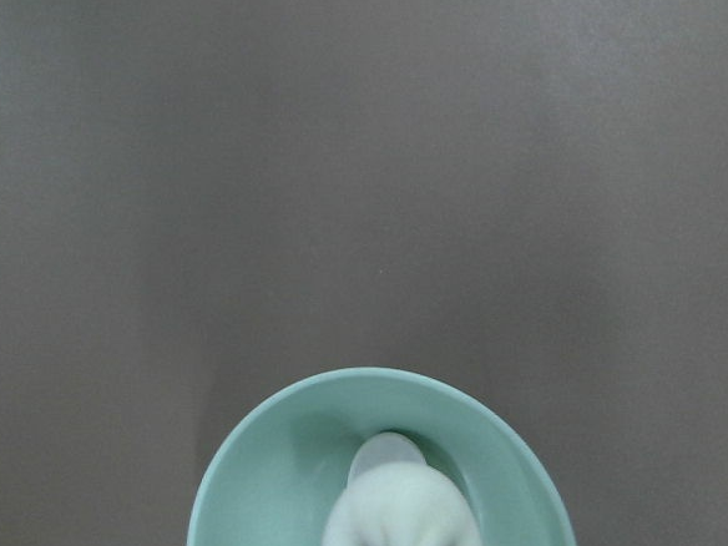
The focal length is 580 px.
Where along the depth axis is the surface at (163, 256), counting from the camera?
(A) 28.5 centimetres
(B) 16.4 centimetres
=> (A)
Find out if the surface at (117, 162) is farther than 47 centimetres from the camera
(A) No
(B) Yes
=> (A)
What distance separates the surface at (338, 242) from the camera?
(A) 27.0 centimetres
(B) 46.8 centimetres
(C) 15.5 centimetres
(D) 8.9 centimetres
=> (A)
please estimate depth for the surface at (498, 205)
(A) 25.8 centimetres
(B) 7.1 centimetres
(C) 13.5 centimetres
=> (A)
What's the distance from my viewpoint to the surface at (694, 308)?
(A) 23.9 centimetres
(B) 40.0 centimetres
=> (A)
